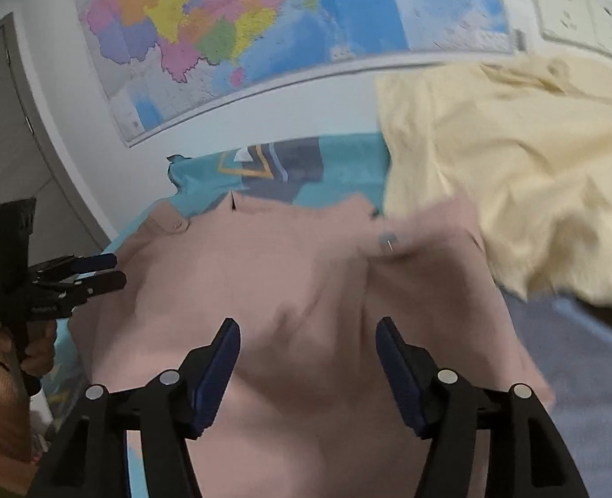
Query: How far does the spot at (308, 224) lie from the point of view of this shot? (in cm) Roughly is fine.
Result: 27 centimetres
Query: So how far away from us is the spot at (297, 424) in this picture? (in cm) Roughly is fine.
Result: 14 centimetres
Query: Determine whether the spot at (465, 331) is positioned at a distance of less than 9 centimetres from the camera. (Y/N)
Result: N
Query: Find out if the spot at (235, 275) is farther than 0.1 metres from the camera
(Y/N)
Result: Y
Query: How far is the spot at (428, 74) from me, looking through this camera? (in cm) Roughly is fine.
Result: 22 centimetres
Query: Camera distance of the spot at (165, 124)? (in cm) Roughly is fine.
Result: 55 centimetres
